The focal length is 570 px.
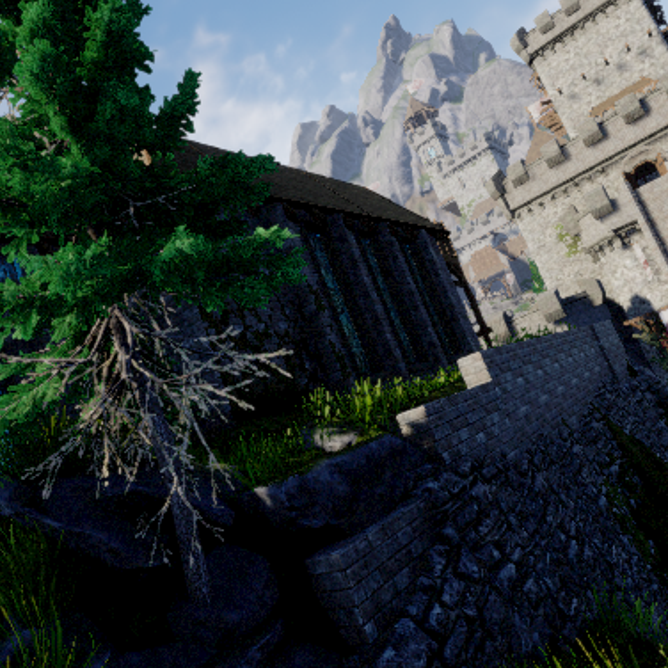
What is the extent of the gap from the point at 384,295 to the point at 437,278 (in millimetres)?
4232

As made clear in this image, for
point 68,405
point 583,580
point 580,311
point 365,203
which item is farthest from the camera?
point 580,311

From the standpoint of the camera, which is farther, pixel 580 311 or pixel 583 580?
pixel 580 311

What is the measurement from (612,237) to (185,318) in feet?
130

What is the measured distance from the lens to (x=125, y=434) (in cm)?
681

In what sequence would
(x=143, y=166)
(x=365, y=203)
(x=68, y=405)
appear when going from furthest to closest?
(x=365, y=203)
(x=68, y=405)
(x=143, y=166)

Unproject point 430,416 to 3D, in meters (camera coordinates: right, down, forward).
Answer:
(1.42, 1.25, 8.65)

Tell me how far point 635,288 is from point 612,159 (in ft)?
35.2

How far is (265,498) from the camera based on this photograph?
6.25 m

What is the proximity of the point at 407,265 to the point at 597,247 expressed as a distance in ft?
99.2

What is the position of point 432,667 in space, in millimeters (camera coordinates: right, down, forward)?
(999, 3441, 5907)

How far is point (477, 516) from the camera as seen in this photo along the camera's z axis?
807 centimetres

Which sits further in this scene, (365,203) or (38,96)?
(365,203)

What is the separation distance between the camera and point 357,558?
6.12m

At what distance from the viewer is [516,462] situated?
1041 cm

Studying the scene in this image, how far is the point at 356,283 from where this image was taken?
17.8m

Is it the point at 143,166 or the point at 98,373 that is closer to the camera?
the point at 98,373

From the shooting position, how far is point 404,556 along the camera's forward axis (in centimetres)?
677

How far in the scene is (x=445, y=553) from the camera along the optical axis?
7.28 meters

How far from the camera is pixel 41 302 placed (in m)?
4.97

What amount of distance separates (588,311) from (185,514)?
41818 millimetres

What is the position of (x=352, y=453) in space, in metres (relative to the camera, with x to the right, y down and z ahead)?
(0.22, 1.58, 7.49)

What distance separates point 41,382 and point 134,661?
2762mm
